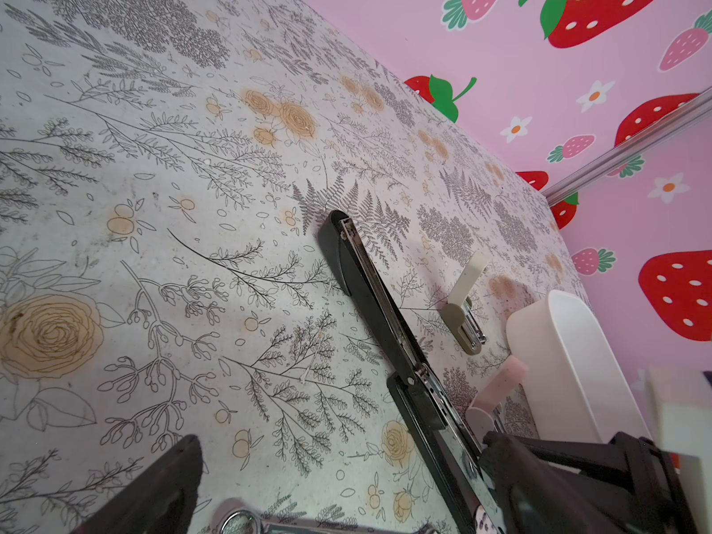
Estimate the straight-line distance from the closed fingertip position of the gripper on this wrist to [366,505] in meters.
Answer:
0.141

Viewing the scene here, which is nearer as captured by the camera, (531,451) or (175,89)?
(531,451)

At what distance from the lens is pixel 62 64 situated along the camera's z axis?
0.196m

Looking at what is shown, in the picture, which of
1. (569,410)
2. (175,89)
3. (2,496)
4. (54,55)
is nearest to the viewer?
(2,496)

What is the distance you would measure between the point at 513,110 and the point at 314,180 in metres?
0.565

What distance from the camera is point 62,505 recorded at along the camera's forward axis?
119mm

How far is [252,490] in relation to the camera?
0.161m

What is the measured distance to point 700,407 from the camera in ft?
0.437

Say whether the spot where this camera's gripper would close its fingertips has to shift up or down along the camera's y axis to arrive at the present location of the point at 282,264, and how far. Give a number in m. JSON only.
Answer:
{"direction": "up", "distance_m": 0.056}

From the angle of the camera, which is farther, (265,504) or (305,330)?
(305,330)

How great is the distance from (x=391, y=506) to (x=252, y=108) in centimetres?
33.2

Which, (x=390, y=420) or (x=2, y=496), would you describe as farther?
(x=390, y=420)

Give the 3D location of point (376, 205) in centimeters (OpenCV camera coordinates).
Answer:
(2.2, -6.4, 34.2)

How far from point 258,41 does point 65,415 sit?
35.8cm

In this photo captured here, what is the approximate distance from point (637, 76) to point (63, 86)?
2.906ft

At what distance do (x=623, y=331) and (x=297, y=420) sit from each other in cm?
80.0

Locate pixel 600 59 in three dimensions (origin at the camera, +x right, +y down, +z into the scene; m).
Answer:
(0.456, -0.359, 0.583)

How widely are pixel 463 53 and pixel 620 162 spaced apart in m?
0.513

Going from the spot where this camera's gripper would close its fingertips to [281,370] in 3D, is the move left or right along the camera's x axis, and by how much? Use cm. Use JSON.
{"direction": "left", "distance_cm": 4.8}

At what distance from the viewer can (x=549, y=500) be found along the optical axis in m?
0.066

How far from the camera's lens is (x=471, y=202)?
506mm

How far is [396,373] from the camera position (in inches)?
9.78

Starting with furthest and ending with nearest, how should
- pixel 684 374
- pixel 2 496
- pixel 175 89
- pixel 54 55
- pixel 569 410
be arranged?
pixel 569 410 → pixel 175 89 → pixel 54 55 → pixel 684 374 → pixel 2 496

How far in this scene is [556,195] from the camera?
85.2 centimetres

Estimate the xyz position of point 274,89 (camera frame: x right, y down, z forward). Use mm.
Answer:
(-85, -172, 316)

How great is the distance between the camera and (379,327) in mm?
245

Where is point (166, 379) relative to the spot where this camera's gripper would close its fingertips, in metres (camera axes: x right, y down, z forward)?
(-0.101, 0.003, 0.066)
